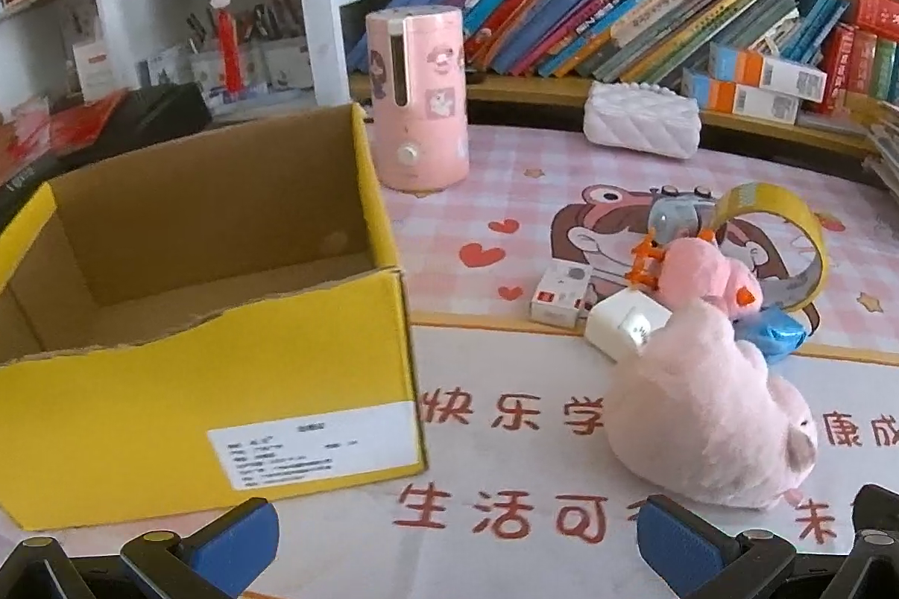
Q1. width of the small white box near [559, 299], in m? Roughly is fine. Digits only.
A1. 0.03

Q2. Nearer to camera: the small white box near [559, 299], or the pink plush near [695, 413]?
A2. pink plush

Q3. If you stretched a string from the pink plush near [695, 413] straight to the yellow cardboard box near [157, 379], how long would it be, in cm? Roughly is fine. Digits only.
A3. 21

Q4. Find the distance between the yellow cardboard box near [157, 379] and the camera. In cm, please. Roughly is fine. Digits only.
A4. 19

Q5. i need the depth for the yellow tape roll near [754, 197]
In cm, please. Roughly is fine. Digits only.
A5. 31

